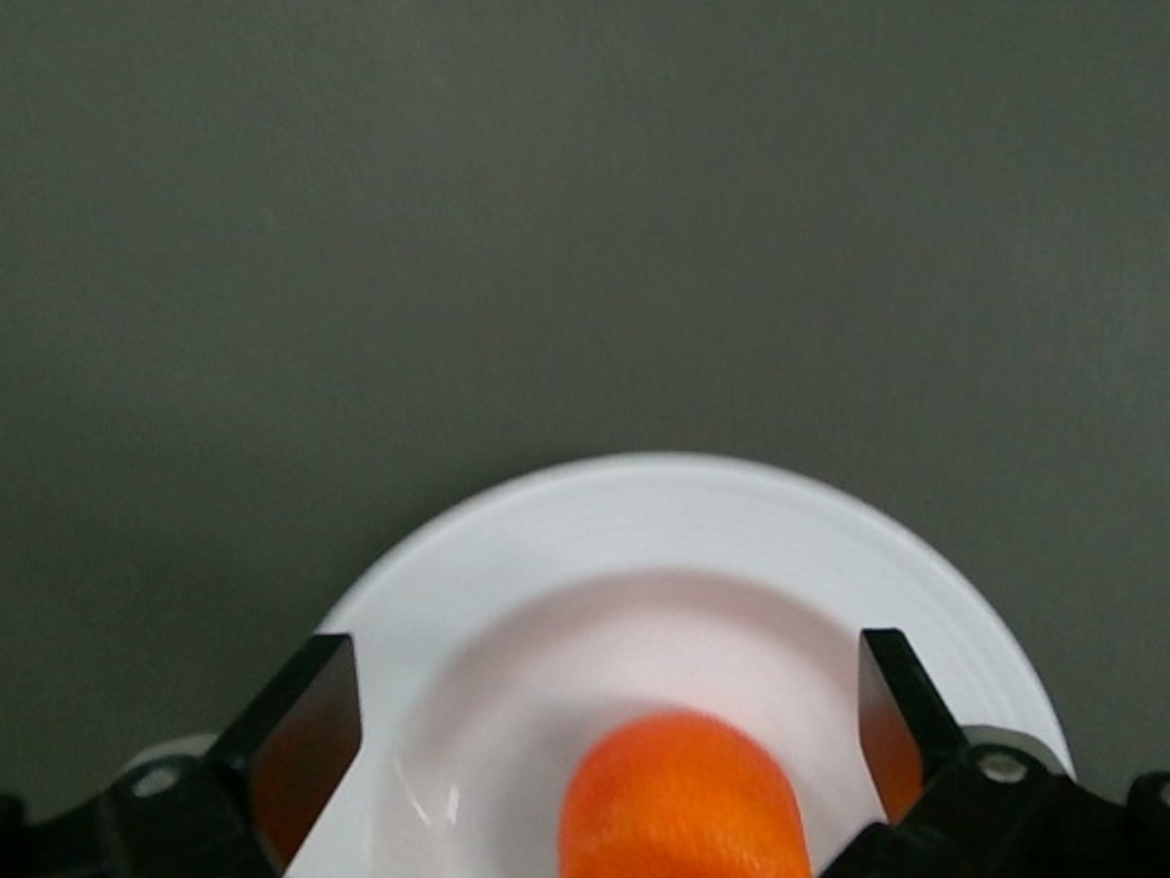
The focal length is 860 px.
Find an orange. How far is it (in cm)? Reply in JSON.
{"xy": [675, 801], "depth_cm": 20.4}
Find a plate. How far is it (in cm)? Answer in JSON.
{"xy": [593, 596], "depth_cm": 23.7}
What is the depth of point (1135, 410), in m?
0.25
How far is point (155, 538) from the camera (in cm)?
25.0
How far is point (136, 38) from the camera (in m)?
0.25
